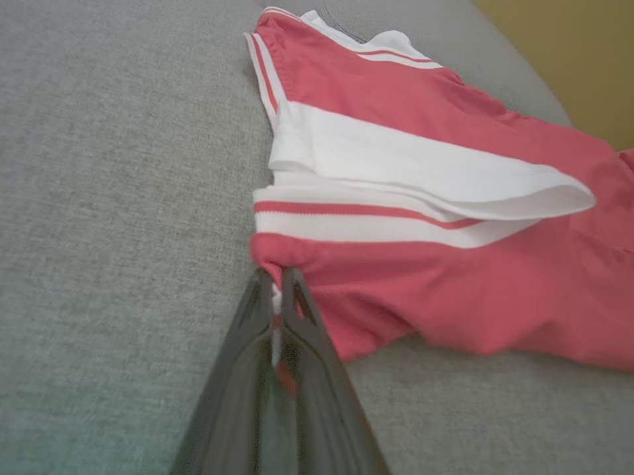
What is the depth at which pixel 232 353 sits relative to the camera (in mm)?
69

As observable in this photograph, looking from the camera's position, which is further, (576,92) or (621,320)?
(576,92)

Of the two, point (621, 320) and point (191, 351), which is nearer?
point (191, 351)

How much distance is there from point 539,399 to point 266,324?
0.396 feet

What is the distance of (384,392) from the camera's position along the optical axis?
0.103m

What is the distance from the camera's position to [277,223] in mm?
103

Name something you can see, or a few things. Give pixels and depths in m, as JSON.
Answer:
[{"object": "garment", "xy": [447, 284], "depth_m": 0.115}]

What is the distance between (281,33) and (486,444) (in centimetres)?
23.3

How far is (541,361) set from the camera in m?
0.143

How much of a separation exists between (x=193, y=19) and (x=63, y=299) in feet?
0.608

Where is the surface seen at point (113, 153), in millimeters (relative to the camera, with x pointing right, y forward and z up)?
(-71, 105, 30)

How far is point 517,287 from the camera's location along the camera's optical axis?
13.6 cm

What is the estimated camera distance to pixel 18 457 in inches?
2.23

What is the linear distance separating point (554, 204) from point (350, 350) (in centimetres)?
10.3

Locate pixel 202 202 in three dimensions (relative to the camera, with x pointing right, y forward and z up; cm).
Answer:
(-4.0, 11.1, 1.3)

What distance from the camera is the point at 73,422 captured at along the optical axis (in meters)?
0.064

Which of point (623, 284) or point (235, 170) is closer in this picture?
point (235, 170)

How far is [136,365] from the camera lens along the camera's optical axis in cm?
7.6
